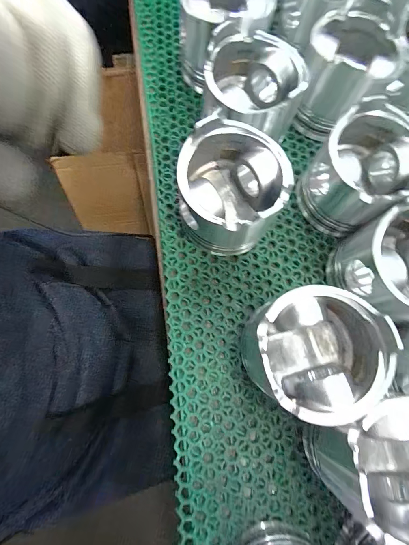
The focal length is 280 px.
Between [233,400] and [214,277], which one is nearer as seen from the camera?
[233,400]

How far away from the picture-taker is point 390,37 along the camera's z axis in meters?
0.274

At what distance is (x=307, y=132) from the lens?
0.320m

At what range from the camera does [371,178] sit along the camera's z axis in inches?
10.77

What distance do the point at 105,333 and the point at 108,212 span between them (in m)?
0.488

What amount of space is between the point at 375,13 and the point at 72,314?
17.70 inches

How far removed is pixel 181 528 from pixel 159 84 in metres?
0.447

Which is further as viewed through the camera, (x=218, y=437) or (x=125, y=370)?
(x=125, y=370)

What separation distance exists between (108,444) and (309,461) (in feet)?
0.856

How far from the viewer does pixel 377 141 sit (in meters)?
0.270

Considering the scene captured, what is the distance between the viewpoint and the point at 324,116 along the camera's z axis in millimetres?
300

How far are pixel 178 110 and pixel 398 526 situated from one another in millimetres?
410

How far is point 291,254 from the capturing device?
0.289 m

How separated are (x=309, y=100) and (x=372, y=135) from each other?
0.252 ft

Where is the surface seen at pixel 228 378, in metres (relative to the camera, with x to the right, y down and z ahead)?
(0.022, 0.099, 0.257)

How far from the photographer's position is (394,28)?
0.274 meters

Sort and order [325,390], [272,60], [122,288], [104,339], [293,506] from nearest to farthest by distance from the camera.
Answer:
[325,390], [293,506], [272,60], [104,339], [122,288]

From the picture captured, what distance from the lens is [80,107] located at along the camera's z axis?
0.120 meters

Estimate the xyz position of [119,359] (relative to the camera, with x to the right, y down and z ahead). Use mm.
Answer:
(-124, 126, 399)

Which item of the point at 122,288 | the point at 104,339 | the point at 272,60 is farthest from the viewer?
the point at 122,288

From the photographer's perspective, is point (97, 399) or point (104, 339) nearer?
point (97, 399)

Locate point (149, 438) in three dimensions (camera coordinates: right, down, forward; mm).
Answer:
(-78, 238, 396)

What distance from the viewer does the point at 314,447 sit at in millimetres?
241
